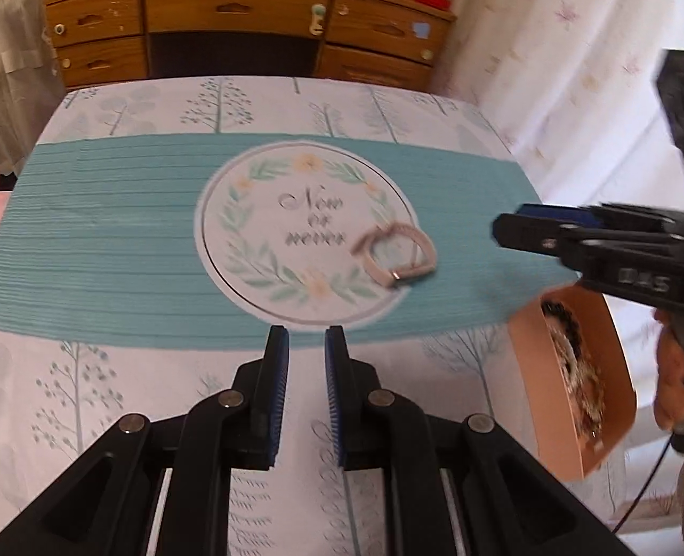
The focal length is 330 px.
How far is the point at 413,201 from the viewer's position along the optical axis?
0.329 metres

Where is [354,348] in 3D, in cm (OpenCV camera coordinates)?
(1.0, 5.3, 24.1)

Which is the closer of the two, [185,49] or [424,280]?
[424,280]

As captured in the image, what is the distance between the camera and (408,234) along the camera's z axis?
0.295 meters

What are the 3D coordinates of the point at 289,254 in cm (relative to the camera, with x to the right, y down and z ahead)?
(-4.3, -1.9, 26.3)

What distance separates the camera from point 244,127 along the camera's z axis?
0.322 meters

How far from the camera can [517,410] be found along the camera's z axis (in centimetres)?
24.7

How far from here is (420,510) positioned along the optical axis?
0.174 feet

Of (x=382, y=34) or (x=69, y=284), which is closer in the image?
(x=69, y=284)

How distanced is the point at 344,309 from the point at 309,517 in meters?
0.159

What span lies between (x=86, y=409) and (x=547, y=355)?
0.359m

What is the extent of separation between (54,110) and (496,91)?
1.325 metres

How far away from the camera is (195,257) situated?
240 mm

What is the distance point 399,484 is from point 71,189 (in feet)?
1.150

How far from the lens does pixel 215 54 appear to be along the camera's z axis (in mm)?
697

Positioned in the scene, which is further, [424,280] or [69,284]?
[424,280]

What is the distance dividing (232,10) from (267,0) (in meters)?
0.096

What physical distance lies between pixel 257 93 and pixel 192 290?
0.278m

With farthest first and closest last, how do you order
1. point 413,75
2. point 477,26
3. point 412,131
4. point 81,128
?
point 413,75 > point 477,26 > point 412,131 > point 81,128

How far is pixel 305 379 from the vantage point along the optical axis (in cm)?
22.1

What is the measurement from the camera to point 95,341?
0.614 feet

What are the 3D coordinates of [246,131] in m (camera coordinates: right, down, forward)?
(-0.102, -0.159, 0.319)

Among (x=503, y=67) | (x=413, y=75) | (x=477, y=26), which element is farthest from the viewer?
(x=413, y=75)
